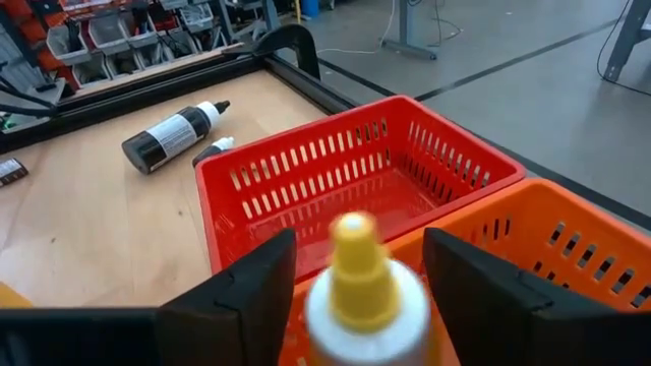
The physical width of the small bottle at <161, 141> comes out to 0.033m.
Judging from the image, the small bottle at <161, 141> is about 0.113m long.
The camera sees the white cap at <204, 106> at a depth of 0.344m.
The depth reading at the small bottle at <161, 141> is 0.304m.
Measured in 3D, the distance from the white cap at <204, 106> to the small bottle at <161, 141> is 0.064m.
